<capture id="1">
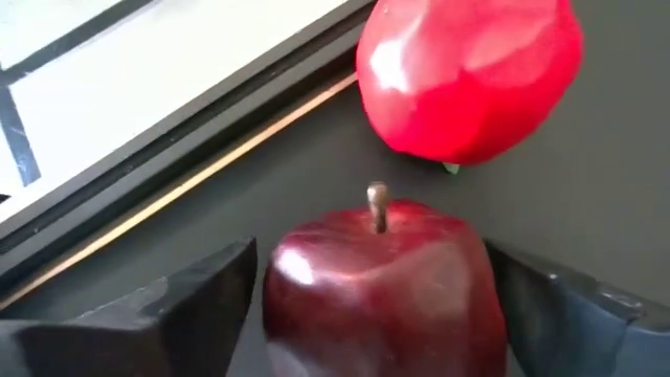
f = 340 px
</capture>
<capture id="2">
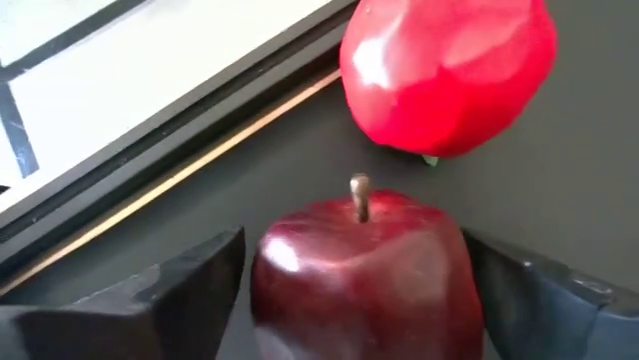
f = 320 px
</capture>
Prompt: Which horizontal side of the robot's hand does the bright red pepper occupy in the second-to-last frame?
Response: right

